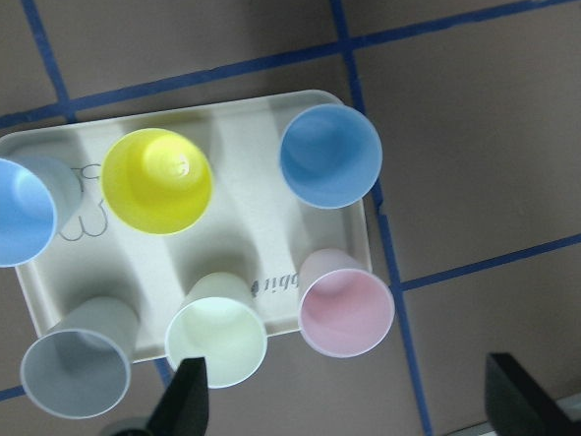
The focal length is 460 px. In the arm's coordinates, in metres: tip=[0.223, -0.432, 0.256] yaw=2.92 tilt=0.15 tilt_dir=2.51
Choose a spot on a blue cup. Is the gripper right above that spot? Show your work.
Blue cup: at (330, 150)
Where the gripper would land: (283, 216)
Offset right in the image ≈ 0.040 m
Offset up in the image ≈ 0.060 m
Image right, in the arm's axes = (cos(yaw), sin(yaw)) = (cos(2.92), sin(2.92)) = (-0.976, 0.220)
Image up, in the arm's axes = (-sin(yaw), cos(yaw)) = (-0.220, -0.976)
Move = offset right · image right + offset up · image up = 0.040 · (-0.976, 0.220) + 0.060 · (-0.220, -0.976) = (-0.052, -0.050) m
Target = tip + move = (0.223, -0.432) + (-0.052, -0.050) = (0.171, -0.482) m
Length of the move = √((-0.052)² + (-0.050)²) = 0.072 m
Lined up (within 0.02 m)? 0.072 ≥ 0.02, so no
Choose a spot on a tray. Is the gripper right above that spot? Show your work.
Tray: at (257, 231)
Where the gripper would land: (283, 216)
Offset right in the image ≈ -0.025 m
Offset up in the image ≈ -0.014 m
Image right, in the arm's axes = (cos(yaw), sin(yaw)) = (cos(2.92), sin(2.92)) = (-0.976, 0.220)
Image up, in the arm's axes = (-sin(yaw), cos(yaw)) = (-0.220, -0.976)
Move = offset right · image right + offset up · image up = -0.025 · (-0.976, 0.220) + (-0.014) · (-0.220, -0.976) = (0.027, 0.008) m
Target = tip + move = (0.223, -0.432) + (0.027, 0.008) = (0.250, -0.424) m
Length of the move = √(0.027² + 0.008²) = 0.028 m
Lined up (within 0.02 m)? 0.028 ≥ 0.02, so no
